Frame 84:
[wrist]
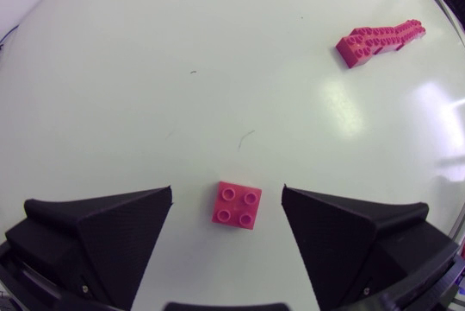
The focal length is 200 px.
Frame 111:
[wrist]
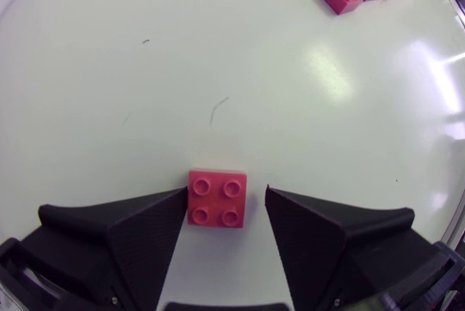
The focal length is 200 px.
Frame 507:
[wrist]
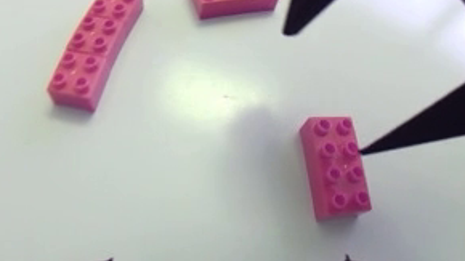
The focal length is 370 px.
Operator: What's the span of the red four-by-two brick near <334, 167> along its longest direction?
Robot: Looks like 6.2 cm.
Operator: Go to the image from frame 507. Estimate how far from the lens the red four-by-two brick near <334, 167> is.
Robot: 21.1 cm.
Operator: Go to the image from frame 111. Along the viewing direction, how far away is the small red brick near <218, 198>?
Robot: Looks like 10.8 cm.
